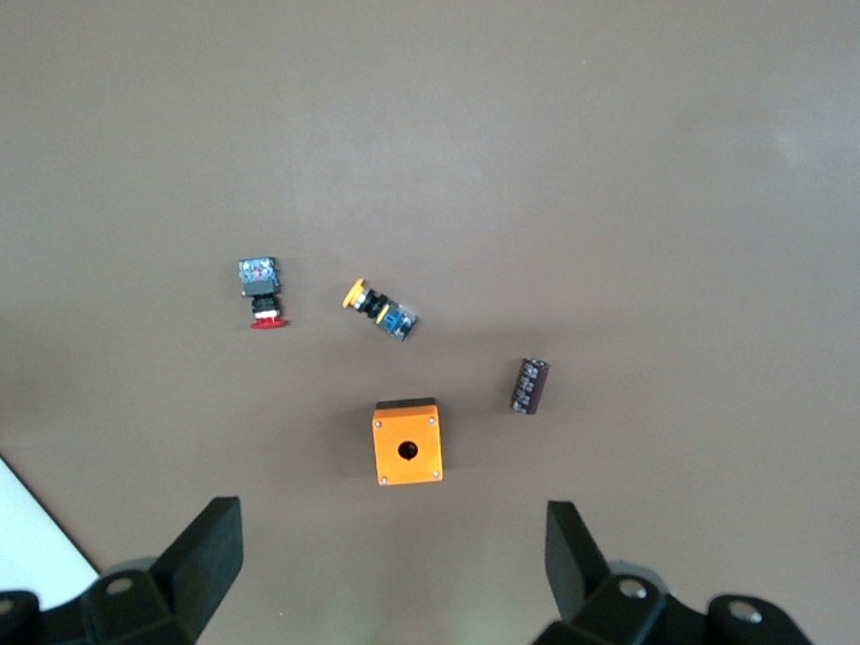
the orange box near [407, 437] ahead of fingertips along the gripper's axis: 39.5 cm.
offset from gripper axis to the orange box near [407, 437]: 1.3 cm to the left; 11.0 cm down.
